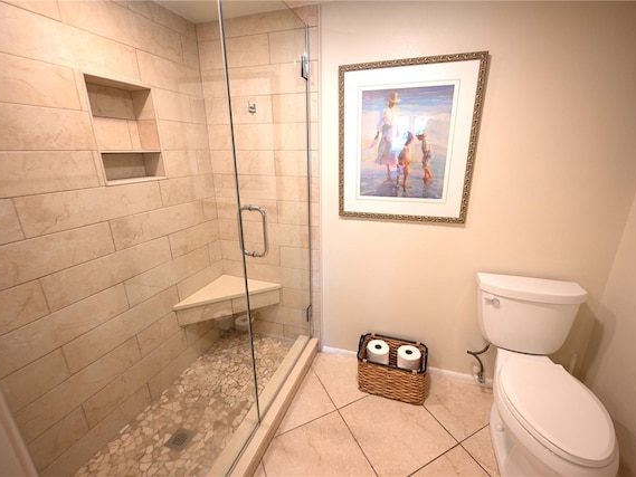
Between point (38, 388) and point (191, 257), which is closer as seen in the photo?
point (38, 388)

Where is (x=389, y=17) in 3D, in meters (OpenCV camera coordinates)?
(0.36, -1.10, 1.35)

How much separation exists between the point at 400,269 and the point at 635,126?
1.27 meters

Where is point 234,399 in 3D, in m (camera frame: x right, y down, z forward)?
(-0.50, 0.97, 1.68)

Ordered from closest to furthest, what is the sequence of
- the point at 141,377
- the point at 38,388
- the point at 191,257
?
1. the point at 38,388
2. the point at 141,377
3. the point at 191,257

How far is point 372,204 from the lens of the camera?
1.64 m

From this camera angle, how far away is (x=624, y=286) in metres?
1.27

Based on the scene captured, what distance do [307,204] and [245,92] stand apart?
0.76 m

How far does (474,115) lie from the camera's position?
52.4 inches

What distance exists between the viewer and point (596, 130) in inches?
47.7

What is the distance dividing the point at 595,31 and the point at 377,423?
2.15 meters

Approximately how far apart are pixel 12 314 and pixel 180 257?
2.74 feet

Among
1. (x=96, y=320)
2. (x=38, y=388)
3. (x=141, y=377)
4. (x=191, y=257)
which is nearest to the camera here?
(x=38, y=388)

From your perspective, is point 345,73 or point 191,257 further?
point 191,257

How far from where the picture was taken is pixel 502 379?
1.22 m

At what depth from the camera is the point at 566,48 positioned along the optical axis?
1.17 m

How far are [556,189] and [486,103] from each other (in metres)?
0.55

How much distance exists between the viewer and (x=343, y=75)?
4.88 ft

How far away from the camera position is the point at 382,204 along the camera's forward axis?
162 centimetres

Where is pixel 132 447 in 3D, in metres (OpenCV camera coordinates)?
(-0.96, 1.09, 1.47)

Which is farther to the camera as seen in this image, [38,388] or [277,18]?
[277,18]

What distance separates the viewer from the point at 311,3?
4.79 feet

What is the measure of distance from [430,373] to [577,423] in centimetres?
89
